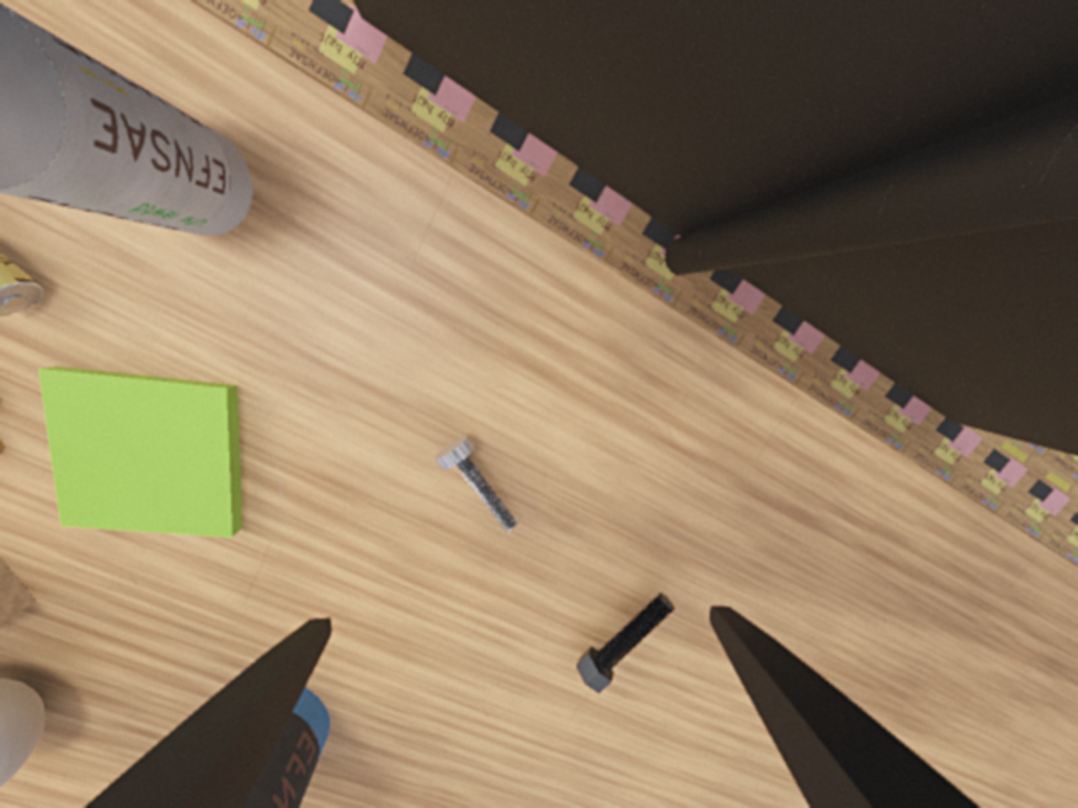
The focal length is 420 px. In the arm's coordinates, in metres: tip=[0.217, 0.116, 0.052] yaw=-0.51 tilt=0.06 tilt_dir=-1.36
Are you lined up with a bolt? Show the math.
Bolt: at (475, 478)
Going straight down, the gripper lands at: (513, 464)
Gap right in the image ~ -0.020 m
Gap up in the image ~ -0.002 m
Image right, in the arm's axes = (cos(yaw), sin(yaw)) = (cos(-0.51), sin(-0.51)) = (0.873, -0.488)
Image up, in the arm's axes = (-sin(yaw), cos(yaw)) = (0.488, 0.873)
Move = gap right * image right + gap up * image up = -0.020 * (0.873, -0.488) + (-0.002) * (0.488, 0.873) = (-0.018, 0.008) m
Target = tip + move = (0.217, 0.116) + (-0.018, 0.008) = (0.199, 0.124) m
Length of the move = sqrt((-0.018)**2 + 0.008**2) = 0.01970 m
Lined up (within 0.02 m)? 0.01970 < 0.02, so yes
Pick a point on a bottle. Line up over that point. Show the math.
Bottle: at (108, 140)
Going straight down, the gripper lands at: (513, 464)
Gap right in the image ~ -0.111 m
Gap up in the image ~ 0.126 m
Image right, in the arm's axes = (cos(yaw), sin(yaw)) = (cos(-0.51), sin(-0.51)) = (0.873, -0.488)
Image up, in the arm's axes = (-sin(yaw), cos(yaw)) = (0.488, 0.873)
Move = gap right * image right + gap up * image up = -0.111 * (0.873, -0.488) + 0.126 * (0.488, 0.873) = (-0.035, 0.164) m
Target = tip + move = (0.217, 0.116) + (-0.035, 0.164) = (0.182, 0.280) m
Length of the move = sqrt((-0.035)**2 + 0.164**2) = 0.168 m
Already lined up (within 0.02 m)? 0.168 >= 0.02, so no
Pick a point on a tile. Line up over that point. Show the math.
Tile: at (144, 451)
Going straight down, the gripper lands at: (513, 464)
Gap right in the image ~ -0.170 m
Gap up in the image ~ 0.016 m
Image right, in the arm's axes = (cos(yaw), sin(yaw)) = (cos(-0.51), sin(-0.51)) = (0.873, -0.488)
Image up, in the arm's axes = (-sin(yaw), cos(yaw)) = (0.488, 0.873)
Move = gap right * image right + gap up * image up = -0.170 * (0.873, -0.488) + 0.016 * (0.488, 0.873) = (-0.141, 0.097) m
Target = tip + move = (0.217, 0.116) + (-0.141, 0.097) = (0.076, 0.213) m
Length of the move = sqrt((-0.141)**2 + 0.097**2) = 0.171 m
Already lined up (within 0.02 m)? 0.171 >= 0.02, so no
